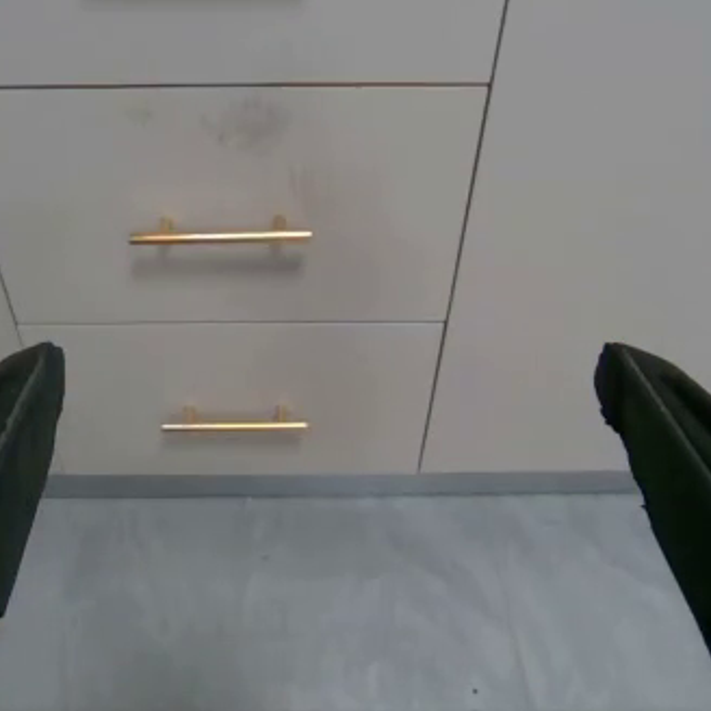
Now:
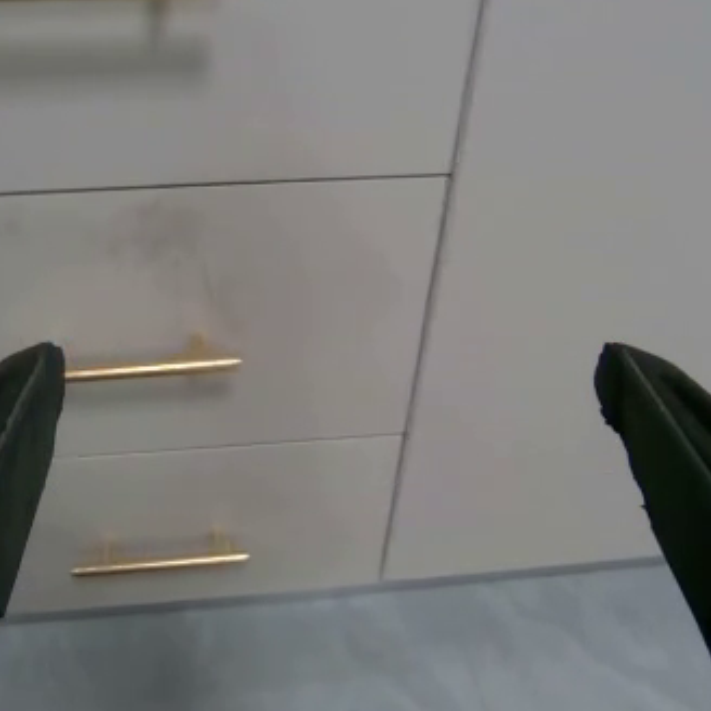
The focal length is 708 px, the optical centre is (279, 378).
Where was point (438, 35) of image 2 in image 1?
out of view
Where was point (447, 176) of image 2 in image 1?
[487, 86]
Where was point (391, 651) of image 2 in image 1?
[425, 539]
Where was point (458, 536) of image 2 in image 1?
[488, 432]
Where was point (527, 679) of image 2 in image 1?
[545, 569]
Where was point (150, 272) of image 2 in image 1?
[249, 158]
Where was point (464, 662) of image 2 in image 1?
[490, 551]
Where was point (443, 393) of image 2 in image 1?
[477, 284]
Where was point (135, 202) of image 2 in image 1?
[242, 98]
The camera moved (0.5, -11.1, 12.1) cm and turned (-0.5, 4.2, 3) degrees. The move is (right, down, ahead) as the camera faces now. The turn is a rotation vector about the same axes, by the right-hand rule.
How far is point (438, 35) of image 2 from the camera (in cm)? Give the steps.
Same point in image 1: out of view, so can't triangulate
Depth by eye ≈ 35.0 cm
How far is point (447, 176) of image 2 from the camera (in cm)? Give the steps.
Same point in image 1: (487, 86)
Lens distortion: small
Without the rotation = (487, 86) rotated by (0.5, -4.2, -3) degrees = (417, 75)
Shift in y = 75 - 176 = -101 px
Pixels from centre = 75 - 378 = -303 px
Depth = (focal length · move down - pixels from centre · move ahead) / shift = (708 · (-11.1) - (-303) · 12.1) / (-101) = (-7858.8 - (-3666.3)) / (-101) = -4192.5 / (-101) = 41.5 cm
